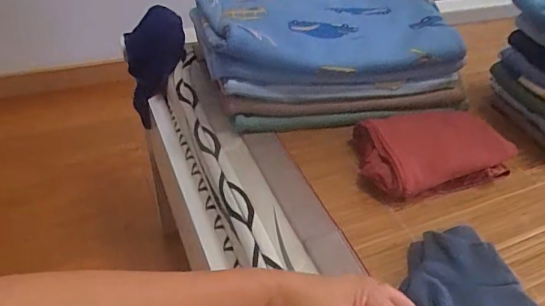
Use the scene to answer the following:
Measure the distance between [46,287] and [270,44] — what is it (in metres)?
0.370

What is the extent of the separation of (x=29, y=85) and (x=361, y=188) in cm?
114.8

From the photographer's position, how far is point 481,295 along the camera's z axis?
1.361 feet

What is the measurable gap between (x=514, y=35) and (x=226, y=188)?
0.471 metres

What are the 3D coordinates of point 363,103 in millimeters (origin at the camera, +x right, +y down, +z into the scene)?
(128, -70, 628)

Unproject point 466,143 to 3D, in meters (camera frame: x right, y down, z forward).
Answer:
(0.238, -0.012, 0.543)

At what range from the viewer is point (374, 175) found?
52.7cm

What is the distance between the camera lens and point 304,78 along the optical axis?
1.949 feet

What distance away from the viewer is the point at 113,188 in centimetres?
123.3

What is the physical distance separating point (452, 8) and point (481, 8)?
9.3cm

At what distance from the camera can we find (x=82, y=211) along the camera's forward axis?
3.996ft

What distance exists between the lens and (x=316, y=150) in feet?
1.988

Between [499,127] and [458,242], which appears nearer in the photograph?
[458,242]

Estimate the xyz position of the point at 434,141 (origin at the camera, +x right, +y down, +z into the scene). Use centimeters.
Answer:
(20.0, -1.4, 55.1)

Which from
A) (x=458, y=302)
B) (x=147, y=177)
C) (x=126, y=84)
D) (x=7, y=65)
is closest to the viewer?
(x=458, y=302)

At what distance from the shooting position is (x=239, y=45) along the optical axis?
541 millimetres

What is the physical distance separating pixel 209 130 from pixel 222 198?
4.41 inches

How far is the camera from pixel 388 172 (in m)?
0.528

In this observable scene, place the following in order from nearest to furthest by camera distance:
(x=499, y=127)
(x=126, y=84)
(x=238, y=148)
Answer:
(x=238, y=148)
(x=499, y=127)
(x=126, y=84)

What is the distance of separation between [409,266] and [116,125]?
100.6 cm

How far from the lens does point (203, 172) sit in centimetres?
58.8

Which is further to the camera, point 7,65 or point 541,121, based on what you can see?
point 7,65

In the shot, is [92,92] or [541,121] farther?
[92,92]
